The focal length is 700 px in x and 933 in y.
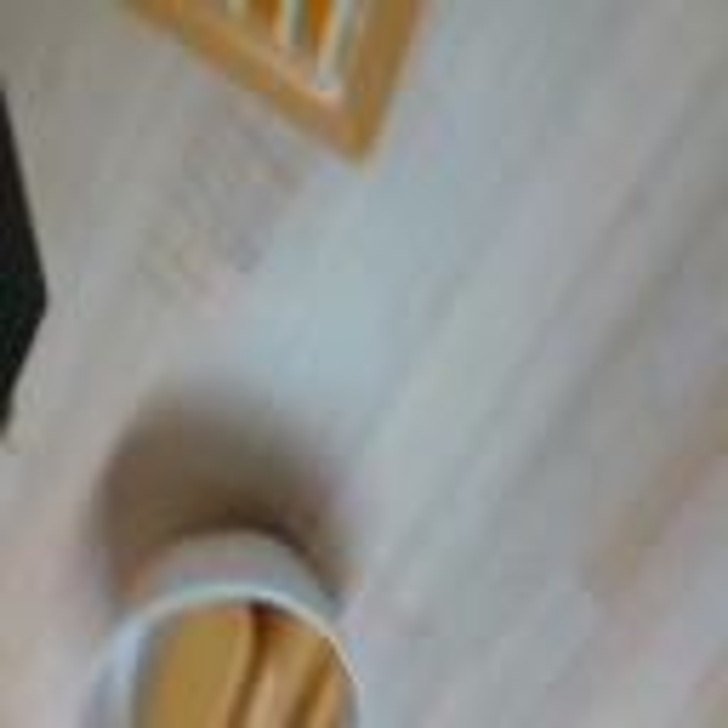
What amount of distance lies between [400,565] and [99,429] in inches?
5.11

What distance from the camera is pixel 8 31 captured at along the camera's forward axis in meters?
0.217

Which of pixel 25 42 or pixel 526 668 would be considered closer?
pixel 25 42

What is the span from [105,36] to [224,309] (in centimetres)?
7.7

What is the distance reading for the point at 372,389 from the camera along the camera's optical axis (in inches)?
10.88

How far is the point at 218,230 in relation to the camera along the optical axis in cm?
24.9

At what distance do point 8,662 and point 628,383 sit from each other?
0.878ft

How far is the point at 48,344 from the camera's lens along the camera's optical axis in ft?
0.829

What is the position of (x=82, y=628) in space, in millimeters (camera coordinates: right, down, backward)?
(-116, 82, -290)

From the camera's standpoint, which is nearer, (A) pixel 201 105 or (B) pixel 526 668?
(A) pixel 201 105

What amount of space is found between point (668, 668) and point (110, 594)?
25.4cm

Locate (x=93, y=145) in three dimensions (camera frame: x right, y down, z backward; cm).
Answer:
(-9.0, -5.4, -23.4)

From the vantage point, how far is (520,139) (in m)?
0.253

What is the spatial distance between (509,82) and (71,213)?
154 millimetres

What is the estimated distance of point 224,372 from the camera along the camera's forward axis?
26.5 centimetres

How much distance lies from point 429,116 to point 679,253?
0.350 feet

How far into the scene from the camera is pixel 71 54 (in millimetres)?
226

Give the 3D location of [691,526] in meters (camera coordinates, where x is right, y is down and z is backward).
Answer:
(0.144, 0.054, -0.313)

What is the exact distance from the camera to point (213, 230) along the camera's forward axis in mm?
248

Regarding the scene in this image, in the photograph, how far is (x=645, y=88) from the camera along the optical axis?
0.822 ft
